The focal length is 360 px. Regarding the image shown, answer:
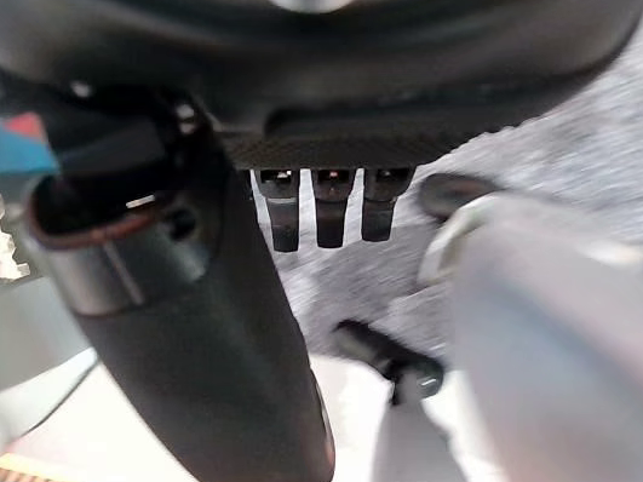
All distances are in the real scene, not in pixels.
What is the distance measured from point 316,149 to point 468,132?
28 millimetres

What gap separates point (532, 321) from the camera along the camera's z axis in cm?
18.5

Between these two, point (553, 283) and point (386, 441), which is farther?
point (386, 441)

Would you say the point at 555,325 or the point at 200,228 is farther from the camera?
the point at 555,325

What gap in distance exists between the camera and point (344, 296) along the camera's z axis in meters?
0.618

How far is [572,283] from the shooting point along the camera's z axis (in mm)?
192

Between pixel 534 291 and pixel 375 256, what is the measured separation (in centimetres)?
39.4

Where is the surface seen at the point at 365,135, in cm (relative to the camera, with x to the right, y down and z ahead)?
(0.7, -1.8, 6.4)

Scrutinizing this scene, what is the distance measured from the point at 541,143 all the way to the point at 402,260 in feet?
0.801

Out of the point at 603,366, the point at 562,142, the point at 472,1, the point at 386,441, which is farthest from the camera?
the point at 562,142

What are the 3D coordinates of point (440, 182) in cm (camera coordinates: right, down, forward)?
(17.1, -8.4, 55.2)

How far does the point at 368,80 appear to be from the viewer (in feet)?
0.169

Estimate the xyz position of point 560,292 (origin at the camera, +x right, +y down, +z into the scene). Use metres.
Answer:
(0.119, 0.026, 0.190)

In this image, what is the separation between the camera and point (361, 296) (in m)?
0.610

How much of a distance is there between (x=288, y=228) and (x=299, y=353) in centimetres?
10.4

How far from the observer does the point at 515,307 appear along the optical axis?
199mm

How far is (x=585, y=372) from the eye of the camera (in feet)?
0.495

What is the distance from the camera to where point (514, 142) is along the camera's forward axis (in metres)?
0.540

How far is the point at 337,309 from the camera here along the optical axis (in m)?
0.627

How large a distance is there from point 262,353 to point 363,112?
42 mm

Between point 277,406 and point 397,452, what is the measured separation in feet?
1.145

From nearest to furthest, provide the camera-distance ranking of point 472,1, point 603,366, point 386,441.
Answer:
point 472,1 < point 603,366 < point 386,441

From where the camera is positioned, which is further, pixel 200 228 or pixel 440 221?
pixel 440 221
